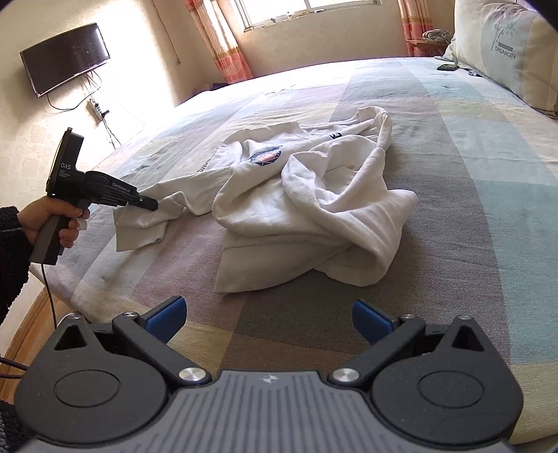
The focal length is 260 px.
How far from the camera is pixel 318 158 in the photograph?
0.289m

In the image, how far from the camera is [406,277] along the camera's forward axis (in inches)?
8.17

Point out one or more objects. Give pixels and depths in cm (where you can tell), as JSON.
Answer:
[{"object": "pillow", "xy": [505, 52]}, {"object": "wall television", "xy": [64, 58]}, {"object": "sweatshirt", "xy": [314, 208], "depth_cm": 20.0}]

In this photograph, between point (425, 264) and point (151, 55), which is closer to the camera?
point (425, 264)

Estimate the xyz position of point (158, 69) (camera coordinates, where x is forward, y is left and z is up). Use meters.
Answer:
(1.976, 1.095, 1.669)

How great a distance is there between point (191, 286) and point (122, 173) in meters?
0.668

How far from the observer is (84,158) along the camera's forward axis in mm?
1504

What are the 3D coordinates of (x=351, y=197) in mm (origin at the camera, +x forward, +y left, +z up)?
(215, -70, 37)

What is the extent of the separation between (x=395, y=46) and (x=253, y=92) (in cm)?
176.6

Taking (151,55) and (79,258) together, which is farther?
(151,55)

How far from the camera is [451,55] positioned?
87.3 centimetres

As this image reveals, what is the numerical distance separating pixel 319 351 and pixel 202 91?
293.6 cm

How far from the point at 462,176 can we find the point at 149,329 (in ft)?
1.206

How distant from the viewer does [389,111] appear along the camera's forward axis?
468mm

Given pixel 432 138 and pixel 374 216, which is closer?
pixel 374 216

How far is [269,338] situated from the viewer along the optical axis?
0.211 metres

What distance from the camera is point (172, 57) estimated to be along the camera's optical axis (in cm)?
208.5

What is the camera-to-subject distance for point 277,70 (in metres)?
2.267
